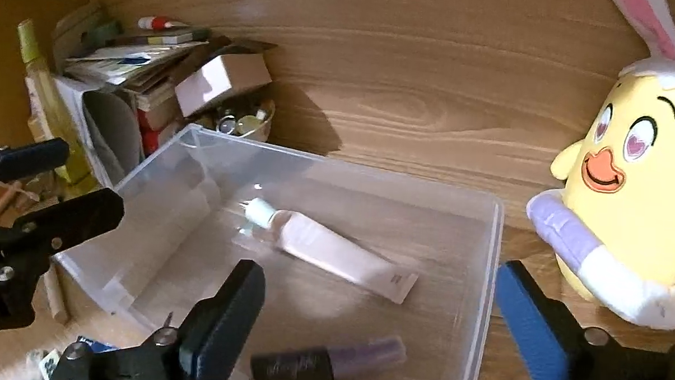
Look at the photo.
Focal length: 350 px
[request] Where would you grab the yellow bunny-eared plush, its right or left side, to pull it out toward the nearest side edge of the image?
[reply] right
[request] Answer false or true: the yellow bunny-eared plush is to the left of the black cap seen at (326,364).
[reply] false
[request] Under the rule 'ignore the yellow bunny-eared plush unless it is the nearer of it and the white-capped pink tube to the lens', is the yellow bunny-eared plush ignored?
[reply] no
[request] Would it be incorrect to say the yellow bunny-eared plush sits farther from the lens than the white-capped pink tube?
[reply] yes
